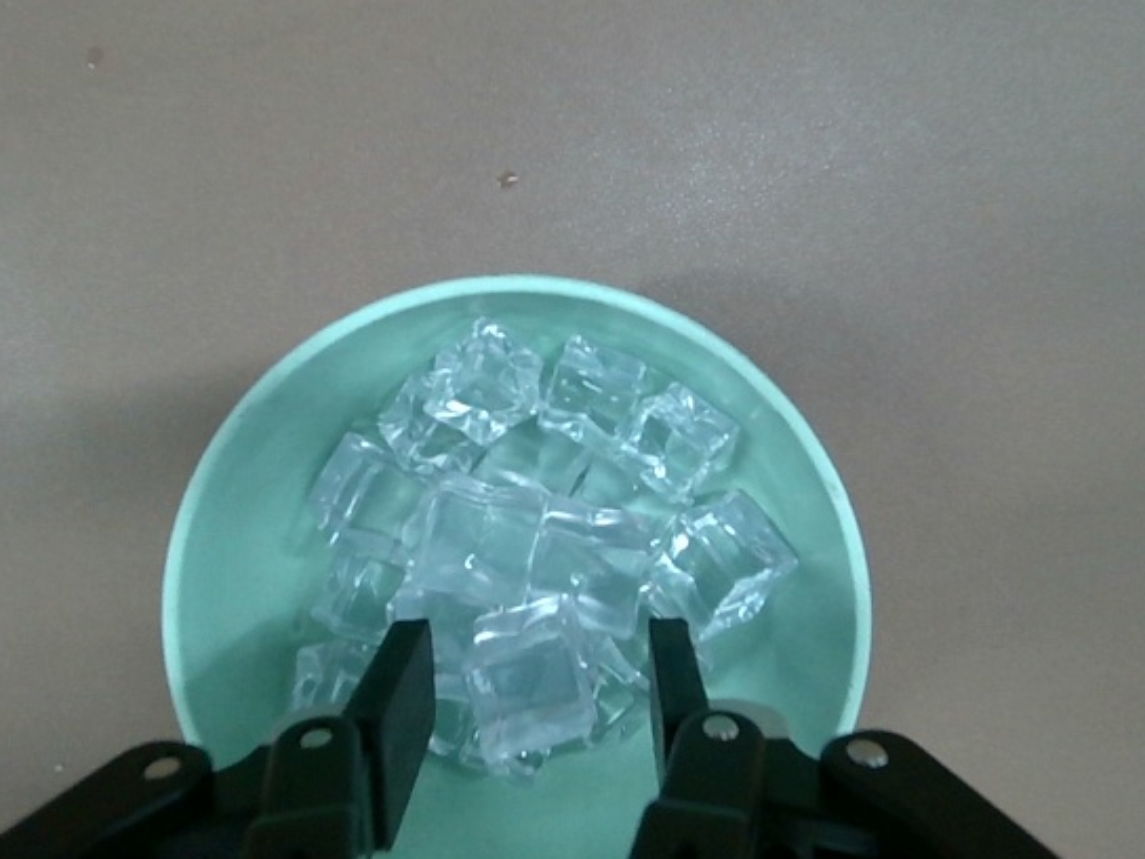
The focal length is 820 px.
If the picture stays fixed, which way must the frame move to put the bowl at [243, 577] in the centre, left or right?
left
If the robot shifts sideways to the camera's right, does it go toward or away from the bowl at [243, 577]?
away from
